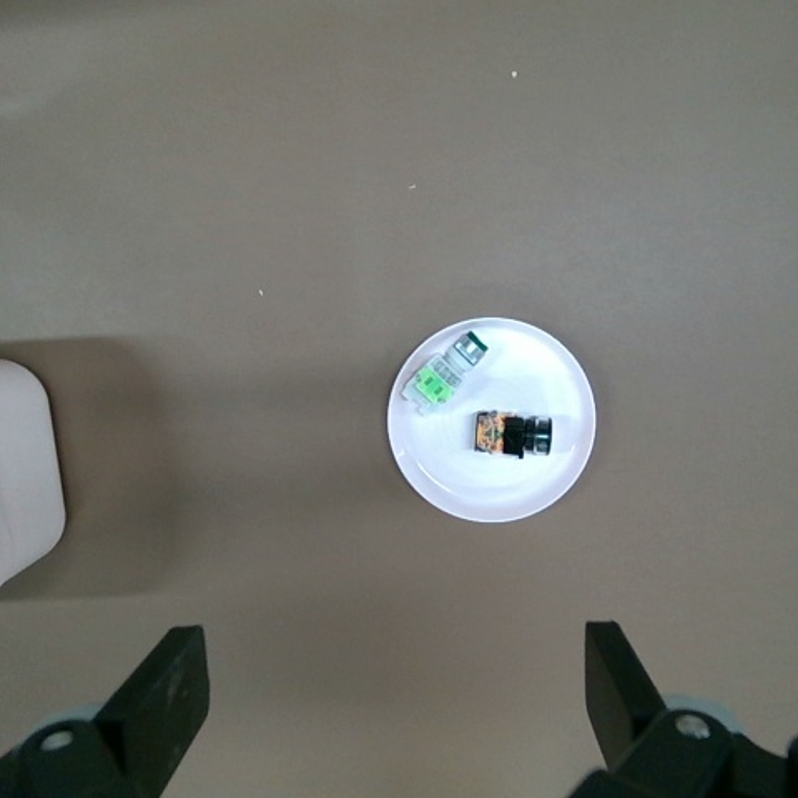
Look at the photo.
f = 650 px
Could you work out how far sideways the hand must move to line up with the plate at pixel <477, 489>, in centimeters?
Right 5.2 centimeters

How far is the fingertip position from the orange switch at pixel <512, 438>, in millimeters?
Around 411 millimeters

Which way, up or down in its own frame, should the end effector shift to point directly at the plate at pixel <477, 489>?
Down

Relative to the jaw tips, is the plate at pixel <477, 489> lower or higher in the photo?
Higher

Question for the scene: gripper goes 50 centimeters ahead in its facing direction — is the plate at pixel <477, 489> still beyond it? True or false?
False

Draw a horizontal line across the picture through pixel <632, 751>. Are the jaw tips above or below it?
Above

